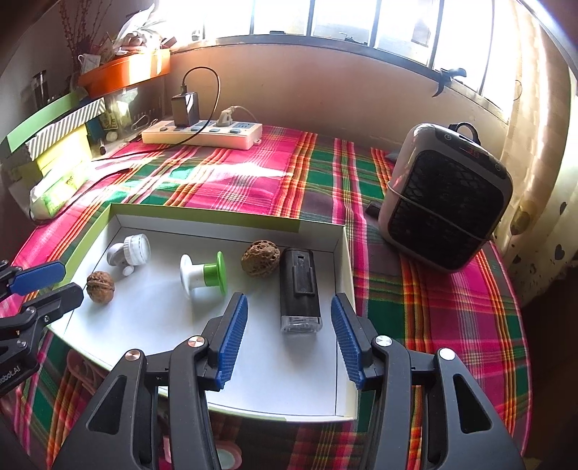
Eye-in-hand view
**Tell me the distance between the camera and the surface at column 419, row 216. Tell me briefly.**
Roughly 17.2 centimetres from the viewpoint.

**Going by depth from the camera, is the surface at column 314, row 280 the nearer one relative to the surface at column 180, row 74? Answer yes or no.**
yes

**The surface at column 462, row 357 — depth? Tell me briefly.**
Looks like 13.4 centimetres.

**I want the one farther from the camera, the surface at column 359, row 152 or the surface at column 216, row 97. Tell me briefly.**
The surface at column 216, row 97.

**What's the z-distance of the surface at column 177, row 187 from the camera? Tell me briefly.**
25.6 centimetres or so.

